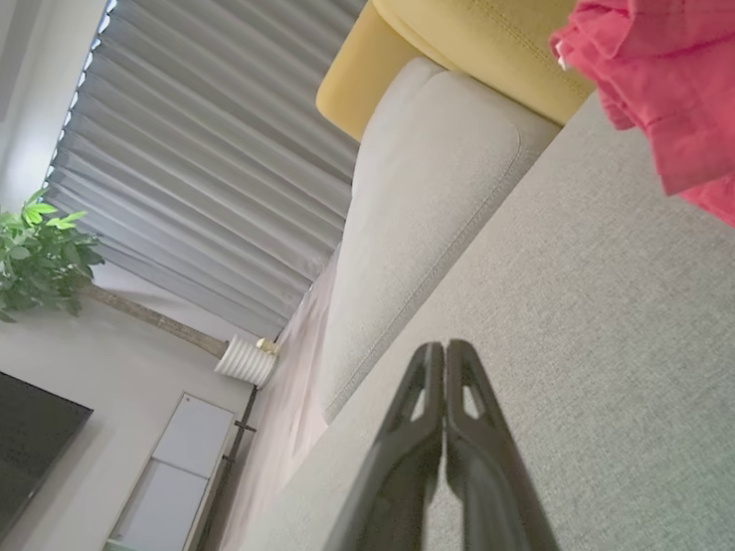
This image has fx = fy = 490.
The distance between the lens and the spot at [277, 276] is 434 centimeters.
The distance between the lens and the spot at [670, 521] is 15 centimeters.
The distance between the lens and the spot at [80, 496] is 261 centimeters.
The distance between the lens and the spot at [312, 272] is 429 centimeters.
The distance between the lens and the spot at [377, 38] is 267 centimeters.
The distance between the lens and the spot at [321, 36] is 356 centimeters.
